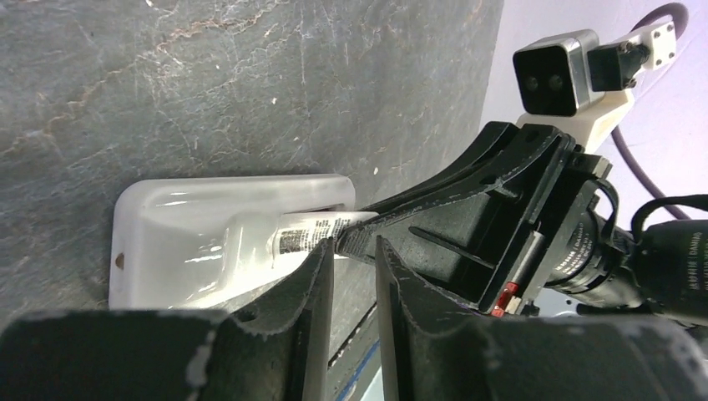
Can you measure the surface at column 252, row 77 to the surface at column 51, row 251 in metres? 0.090 m
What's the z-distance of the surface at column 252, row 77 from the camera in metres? 0.145 m
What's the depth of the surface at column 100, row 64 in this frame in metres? 0.095 m
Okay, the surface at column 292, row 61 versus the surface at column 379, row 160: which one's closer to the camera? the surface at column 292, row 61
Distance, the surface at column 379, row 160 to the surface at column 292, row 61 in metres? 0.134 m
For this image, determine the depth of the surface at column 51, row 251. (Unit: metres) 0.096 m
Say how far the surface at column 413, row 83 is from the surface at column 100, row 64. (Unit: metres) 0.252 m
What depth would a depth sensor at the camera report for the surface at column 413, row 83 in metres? 0.309 m
